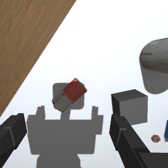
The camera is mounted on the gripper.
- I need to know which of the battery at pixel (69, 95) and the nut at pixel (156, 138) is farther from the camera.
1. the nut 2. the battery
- 1. the nut
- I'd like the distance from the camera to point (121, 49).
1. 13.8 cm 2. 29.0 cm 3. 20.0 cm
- 3. 20.0 cm
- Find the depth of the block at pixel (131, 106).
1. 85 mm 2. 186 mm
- 2. 186 mm
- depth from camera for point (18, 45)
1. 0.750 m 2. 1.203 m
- 1. 0.750 m
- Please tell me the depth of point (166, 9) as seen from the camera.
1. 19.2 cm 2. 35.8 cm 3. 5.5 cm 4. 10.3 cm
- 1. 19.2 cm
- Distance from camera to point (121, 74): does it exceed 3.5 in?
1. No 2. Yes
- 2. Yes
